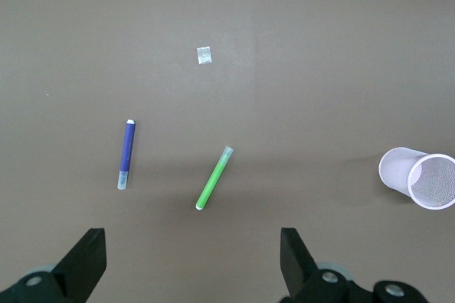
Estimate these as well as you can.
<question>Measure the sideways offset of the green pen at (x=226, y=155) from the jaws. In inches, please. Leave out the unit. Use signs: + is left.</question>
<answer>-1.4</answer>
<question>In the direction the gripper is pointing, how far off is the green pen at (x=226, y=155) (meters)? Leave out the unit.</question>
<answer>0.387</answer>
